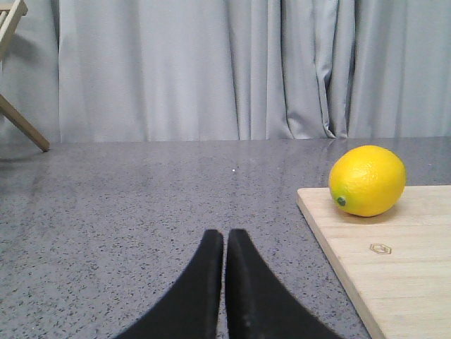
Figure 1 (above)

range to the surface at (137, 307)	26.0 cm
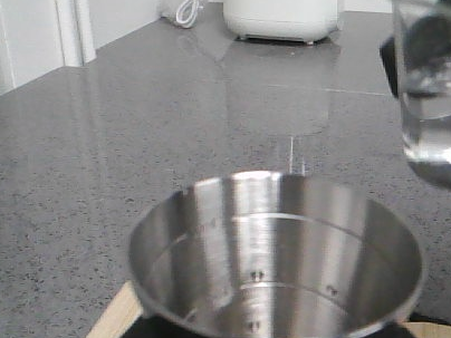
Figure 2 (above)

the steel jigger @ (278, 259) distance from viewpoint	11.0 cm
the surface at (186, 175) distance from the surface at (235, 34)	57.9 cm
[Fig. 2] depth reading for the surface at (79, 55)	84.1 cm
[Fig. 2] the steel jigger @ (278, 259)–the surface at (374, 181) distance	40.9 cm
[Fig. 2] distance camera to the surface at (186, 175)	51.2 cm
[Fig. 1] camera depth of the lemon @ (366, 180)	32.5 cm
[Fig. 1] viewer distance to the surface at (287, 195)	45.8 cm
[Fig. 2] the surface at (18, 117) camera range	64.3 cm
